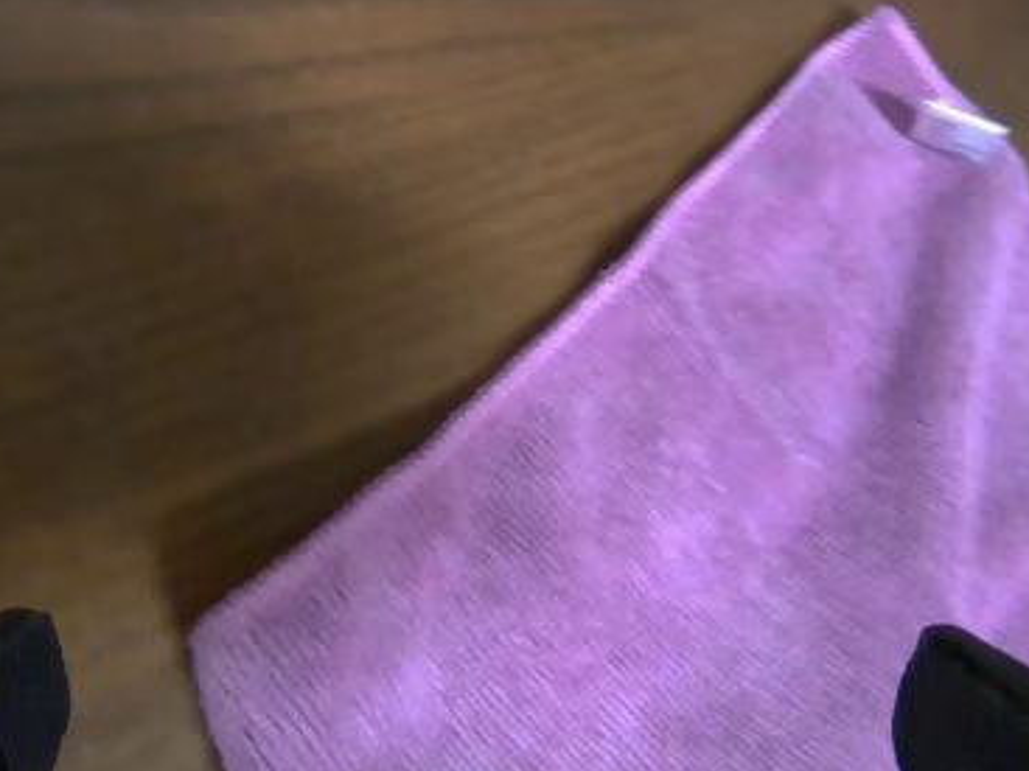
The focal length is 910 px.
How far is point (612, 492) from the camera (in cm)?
19.1
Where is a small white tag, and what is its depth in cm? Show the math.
Pixel: (951, 130)
Edges: (915, 115), (998, 148)
Size in the image = √((998 − 915)² + (148 − 115)²) = 89 px
Real size ≈ 2.7 cm
Distance from the camera = focal length × real size / size in the image = 910 × 2.7 / 89 = 27.6 cm
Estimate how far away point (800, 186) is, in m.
0.236
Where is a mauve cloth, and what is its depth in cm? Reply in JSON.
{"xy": [834, 441], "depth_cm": 22.1}
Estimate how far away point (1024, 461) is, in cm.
24.4
